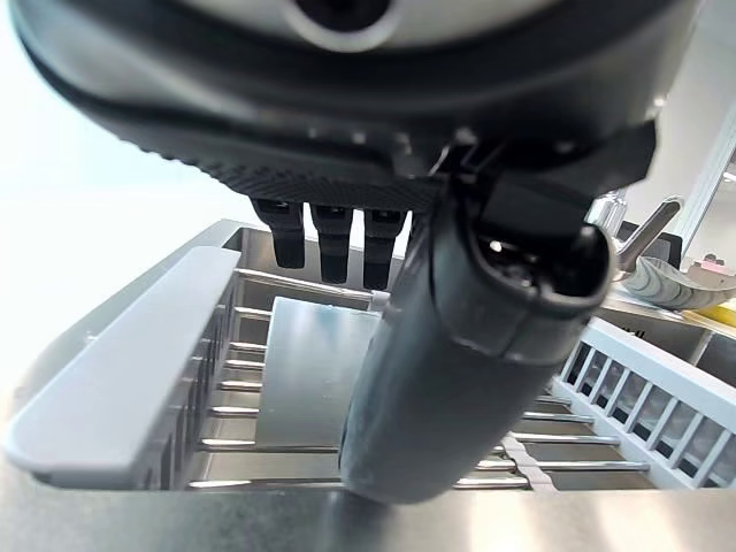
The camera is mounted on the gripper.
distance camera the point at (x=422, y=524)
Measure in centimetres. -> 7.4
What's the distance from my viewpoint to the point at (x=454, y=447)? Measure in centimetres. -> 7.0
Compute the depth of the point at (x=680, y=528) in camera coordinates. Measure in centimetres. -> 8.6
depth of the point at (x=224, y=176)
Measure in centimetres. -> 7.0
